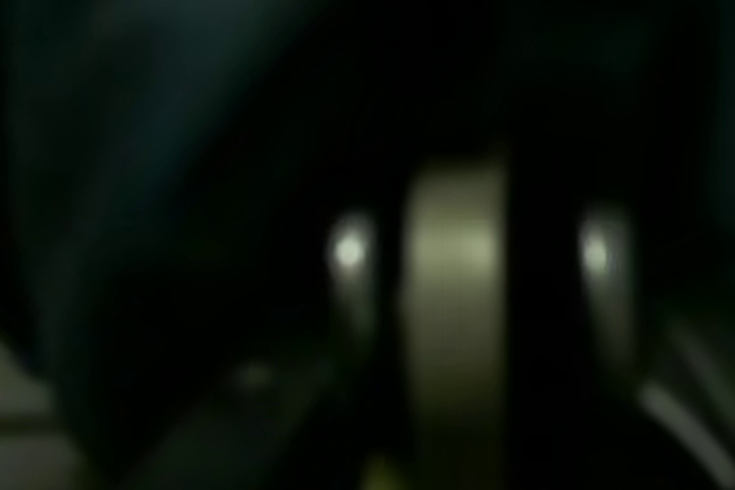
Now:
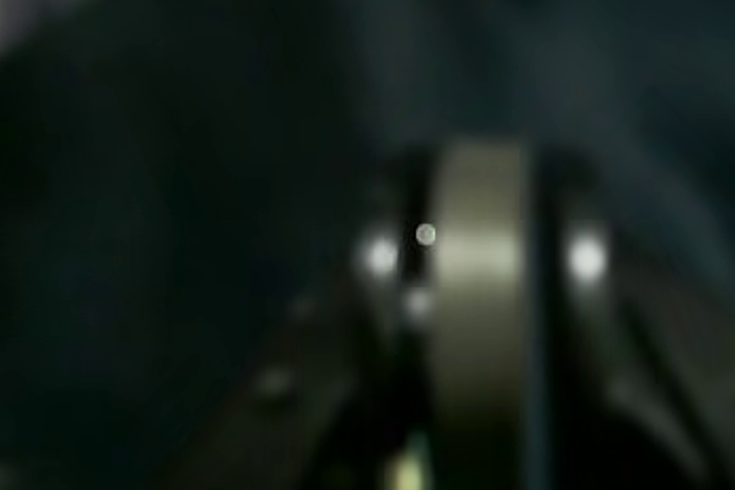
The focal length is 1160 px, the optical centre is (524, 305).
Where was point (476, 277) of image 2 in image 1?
moved
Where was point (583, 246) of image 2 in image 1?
on the gripper
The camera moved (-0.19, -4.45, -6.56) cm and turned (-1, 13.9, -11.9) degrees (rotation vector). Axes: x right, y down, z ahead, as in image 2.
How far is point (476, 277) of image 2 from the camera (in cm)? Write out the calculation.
Same point in image 1: it moved, so can't triangulate
Depth ≈ 9.4 cm
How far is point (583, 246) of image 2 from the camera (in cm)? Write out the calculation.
Same point in image 1: it moves with the camera, so can't triangulate
Depth ≈ 10.0 cm
